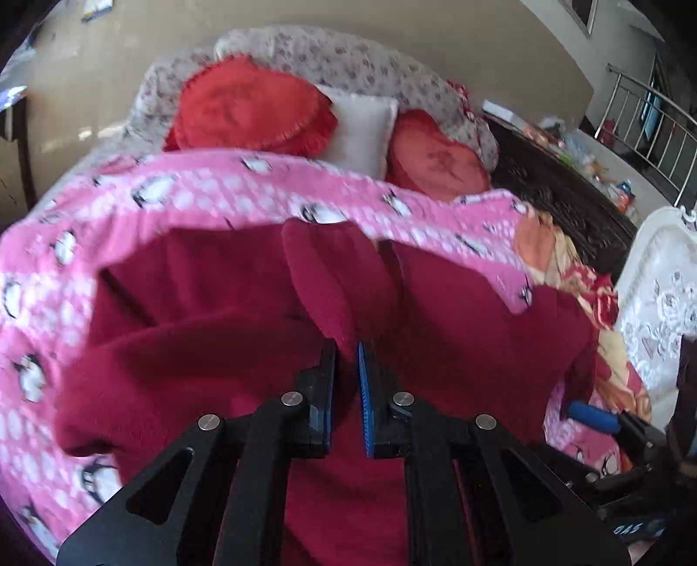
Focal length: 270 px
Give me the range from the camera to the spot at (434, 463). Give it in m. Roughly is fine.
Approximately 0.05 m.
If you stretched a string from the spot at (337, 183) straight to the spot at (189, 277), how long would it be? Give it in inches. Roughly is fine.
Approximately 9 in.
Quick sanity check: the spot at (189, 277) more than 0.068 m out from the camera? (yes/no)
Yes
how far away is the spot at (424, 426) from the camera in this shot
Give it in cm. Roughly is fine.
Close to 6 cm.
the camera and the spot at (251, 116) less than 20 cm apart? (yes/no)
No
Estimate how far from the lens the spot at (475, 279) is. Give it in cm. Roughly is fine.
Its depth is about 25 cm.
